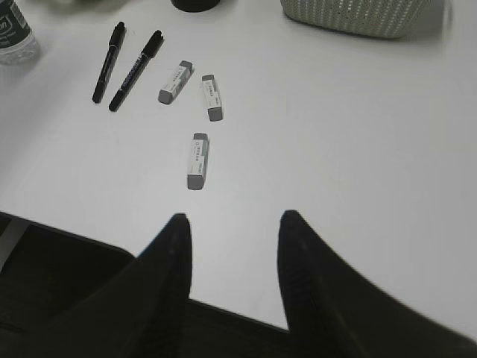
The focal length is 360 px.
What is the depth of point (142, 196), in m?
0.358
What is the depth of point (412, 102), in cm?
40.4
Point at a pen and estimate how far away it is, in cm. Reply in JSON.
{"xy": [150, 51], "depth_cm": 45.1}
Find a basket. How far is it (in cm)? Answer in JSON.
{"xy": [388, 19], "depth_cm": 42.6}
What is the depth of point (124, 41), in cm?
47.4
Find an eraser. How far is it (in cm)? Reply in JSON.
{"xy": [181, 74], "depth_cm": 42.6}
